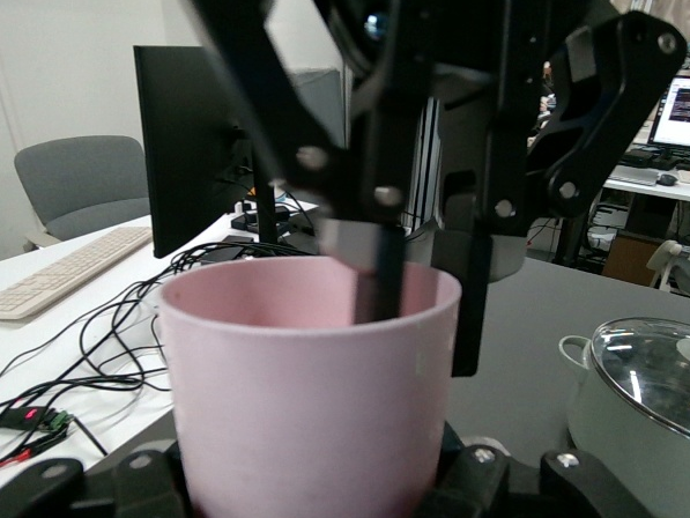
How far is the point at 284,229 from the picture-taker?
114.0 centimetres

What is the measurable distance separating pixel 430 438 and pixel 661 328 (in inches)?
24.15

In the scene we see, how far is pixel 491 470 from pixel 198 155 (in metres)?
0.786

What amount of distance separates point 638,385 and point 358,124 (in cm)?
50.9

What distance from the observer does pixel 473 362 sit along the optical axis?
0.146 meters

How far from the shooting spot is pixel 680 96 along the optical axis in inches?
80.11

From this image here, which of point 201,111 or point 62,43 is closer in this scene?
point 201,111

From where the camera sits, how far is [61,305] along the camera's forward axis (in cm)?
87.1

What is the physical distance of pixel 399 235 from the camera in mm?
113

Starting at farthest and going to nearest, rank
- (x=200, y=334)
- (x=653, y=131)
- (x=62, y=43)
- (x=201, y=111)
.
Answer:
(x=653, y=131) > (x=62, y=43) > (x=201, y=111) > (x=200, y=334)

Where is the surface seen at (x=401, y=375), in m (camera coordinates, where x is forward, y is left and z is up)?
(0.087, -0.011, -0.023)

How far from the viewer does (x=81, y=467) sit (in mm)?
108

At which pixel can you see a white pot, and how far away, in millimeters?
(646,422), 453 millimeters

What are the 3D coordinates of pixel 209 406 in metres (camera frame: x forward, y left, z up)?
(0.087, 0.026, -0.029)

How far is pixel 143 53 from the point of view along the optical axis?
0.610 meters

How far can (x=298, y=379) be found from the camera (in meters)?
0.081

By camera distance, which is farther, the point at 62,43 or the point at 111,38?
the point at 111,38

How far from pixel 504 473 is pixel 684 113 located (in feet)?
8.509
